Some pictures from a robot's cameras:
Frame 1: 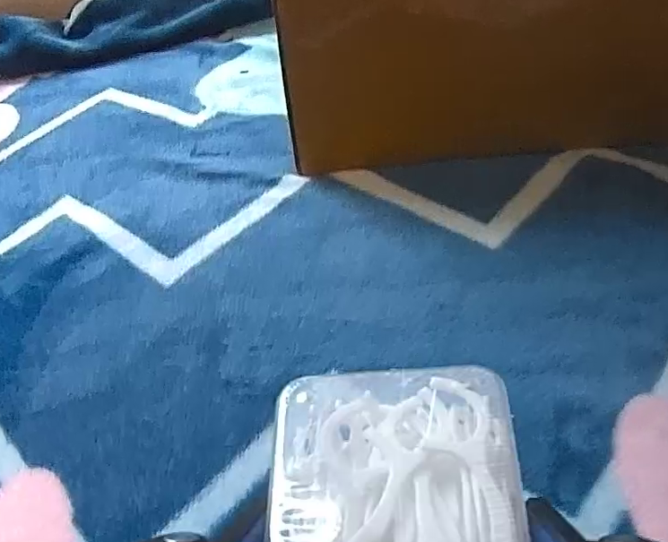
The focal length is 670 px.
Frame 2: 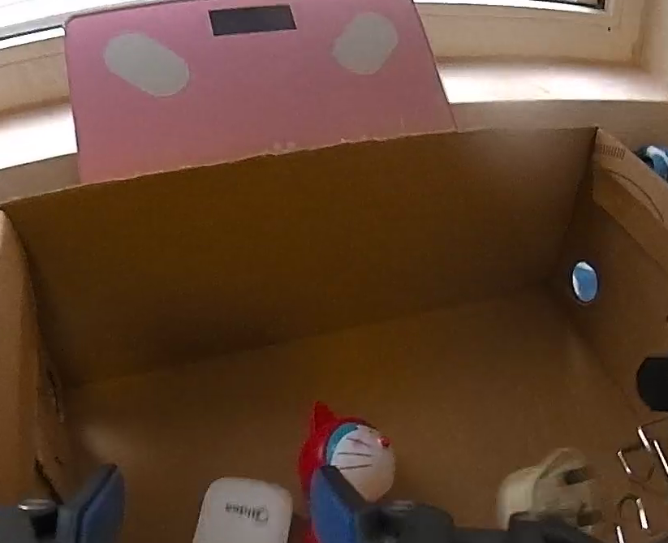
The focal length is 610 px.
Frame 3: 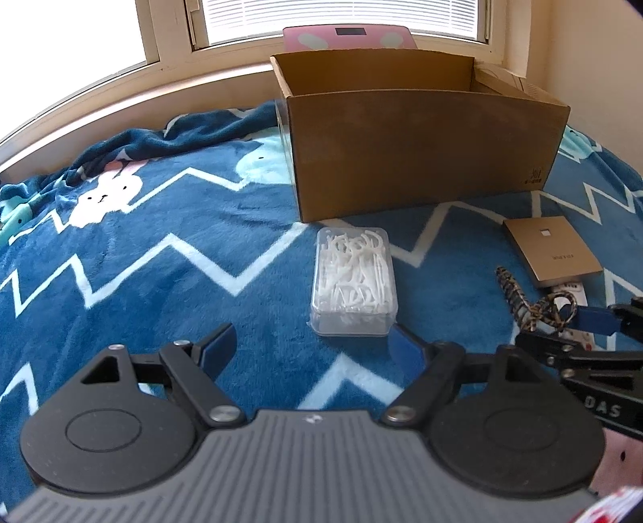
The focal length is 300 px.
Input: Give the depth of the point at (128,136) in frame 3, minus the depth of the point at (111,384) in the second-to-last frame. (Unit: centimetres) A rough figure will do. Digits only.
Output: 11
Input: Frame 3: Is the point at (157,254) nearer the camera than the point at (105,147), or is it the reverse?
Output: point at (157,254)
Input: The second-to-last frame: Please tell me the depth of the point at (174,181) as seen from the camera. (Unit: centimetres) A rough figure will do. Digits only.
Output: 26
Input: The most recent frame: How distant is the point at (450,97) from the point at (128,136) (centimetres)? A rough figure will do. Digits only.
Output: 52
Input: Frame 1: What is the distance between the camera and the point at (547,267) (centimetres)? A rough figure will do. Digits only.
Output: 29
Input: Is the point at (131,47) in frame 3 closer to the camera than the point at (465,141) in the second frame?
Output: No
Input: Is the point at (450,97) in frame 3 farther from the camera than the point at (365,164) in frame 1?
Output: No
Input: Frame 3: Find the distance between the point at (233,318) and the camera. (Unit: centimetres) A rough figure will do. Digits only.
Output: 22
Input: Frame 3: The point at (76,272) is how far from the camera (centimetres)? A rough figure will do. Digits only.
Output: 26
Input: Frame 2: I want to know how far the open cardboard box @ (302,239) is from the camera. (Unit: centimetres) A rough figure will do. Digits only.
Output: 31
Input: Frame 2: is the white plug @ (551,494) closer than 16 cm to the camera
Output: No
